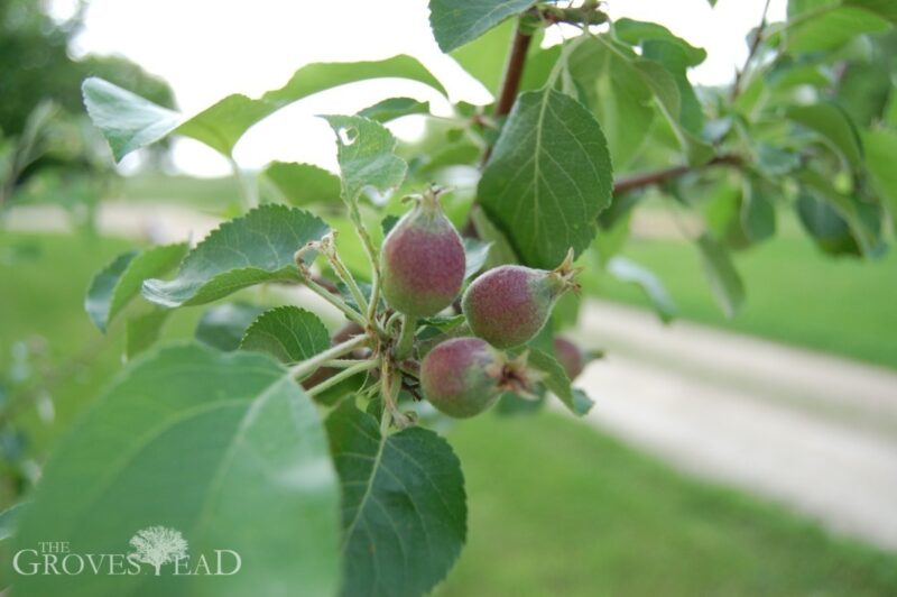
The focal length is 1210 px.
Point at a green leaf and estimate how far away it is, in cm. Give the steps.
Position in the image: (234, 109)
Edge pixels: (100, 126), (429, 72)
Apparent size = sqrt((429 - 100)^2 + (126 - 72)^2) = 333 px
Actual size ≈ 8.4 cm
Depth = focal length * actual size / apparent size = 1210 * 8.4 / 333 = 30.5 cm
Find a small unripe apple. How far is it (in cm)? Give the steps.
Position in the image: (423, 260)
Edge pixels: (416, 317), (431, 189)
Apparent size = sqrt((431 - 416)^2 + (317 - 189)^2) = 129 px
Actual size ≈ 2.5 cm
Depth = focal length * actual size / apparent size = 1210 * 2.5 / 129 = 23.4 cm
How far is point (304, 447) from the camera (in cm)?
20.5
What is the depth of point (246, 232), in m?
0.27
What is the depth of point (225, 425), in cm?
20.9
